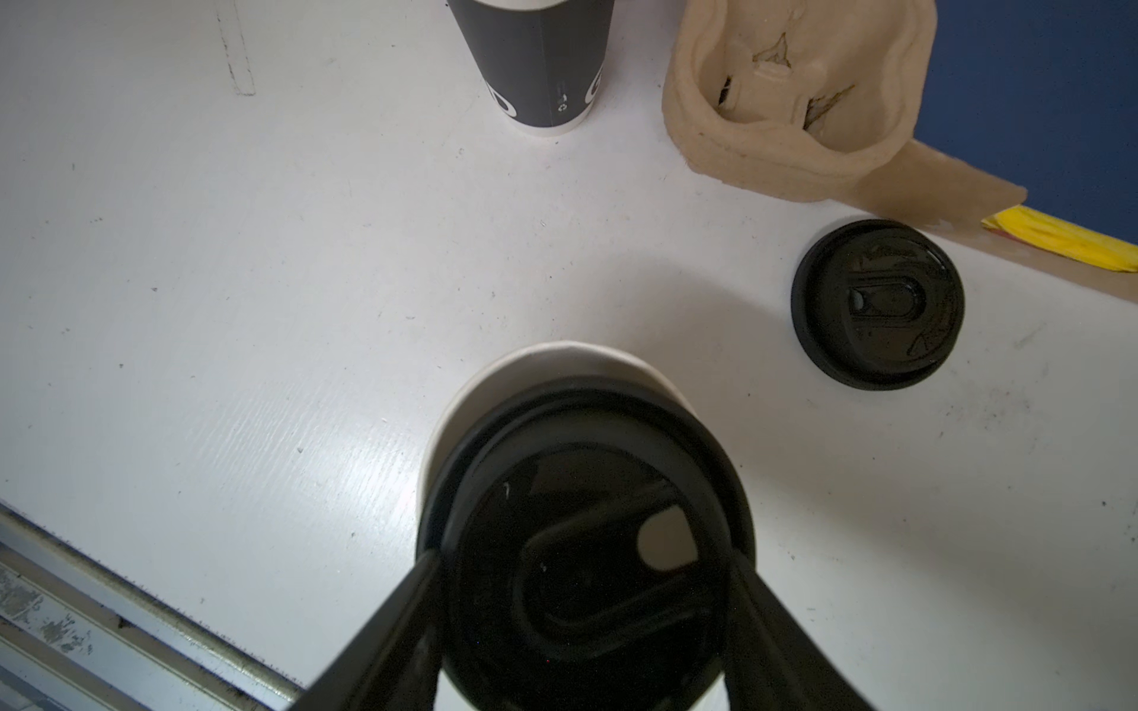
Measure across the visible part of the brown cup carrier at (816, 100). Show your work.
Actual size ≈ 10.6 cm
Edge pixels: (662, 100), (920, 100)
Size in pixels = 920 - 662 = 258 px
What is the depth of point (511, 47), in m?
0.16
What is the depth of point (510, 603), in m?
0.09
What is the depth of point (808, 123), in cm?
20.9
